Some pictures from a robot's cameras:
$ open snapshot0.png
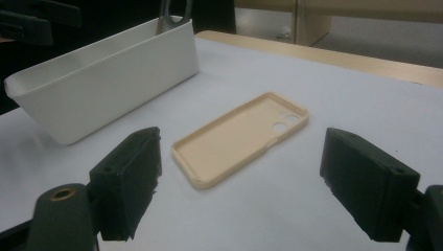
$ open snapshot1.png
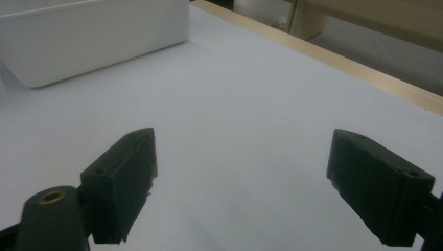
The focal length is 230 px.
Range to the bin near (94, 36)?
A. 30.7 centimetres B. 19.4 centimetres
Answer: A
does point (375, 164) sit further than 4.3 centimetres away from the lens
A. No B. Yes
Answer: B
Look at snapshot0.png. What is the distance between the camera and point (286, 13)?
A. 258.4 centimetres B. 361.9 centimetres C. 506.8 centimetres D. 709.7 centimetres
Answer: A
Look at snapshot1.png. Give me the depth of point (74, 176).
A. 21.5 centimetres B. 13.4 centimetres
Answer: A
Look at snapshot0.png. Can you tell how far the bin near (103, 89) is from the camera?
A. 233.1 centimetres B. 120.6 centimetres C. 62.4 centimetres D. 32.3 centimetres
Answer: D
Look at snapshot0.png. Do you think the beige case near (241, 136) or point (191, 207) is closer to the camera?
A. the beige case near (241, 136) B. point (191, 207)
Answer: B
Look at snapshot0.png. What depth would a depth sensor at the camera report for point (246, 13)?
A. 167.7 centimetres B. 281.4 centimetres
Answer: B
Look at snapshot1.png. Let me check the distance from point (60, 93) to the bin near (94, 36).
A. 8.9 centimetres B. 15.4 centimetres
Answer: A
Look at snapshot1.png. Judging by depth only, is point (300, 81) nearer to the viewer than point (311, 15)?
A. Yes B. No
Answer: A
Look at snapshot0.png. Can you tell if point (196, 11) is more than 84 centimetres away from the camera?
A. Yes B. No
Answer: A
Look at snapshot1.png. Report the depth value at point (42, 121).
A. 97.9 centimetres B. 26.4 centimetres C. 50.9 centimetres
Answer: B
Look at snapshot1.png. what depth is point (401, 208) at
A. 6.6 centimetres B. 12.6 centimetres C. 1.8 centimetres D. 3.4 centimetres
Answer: A
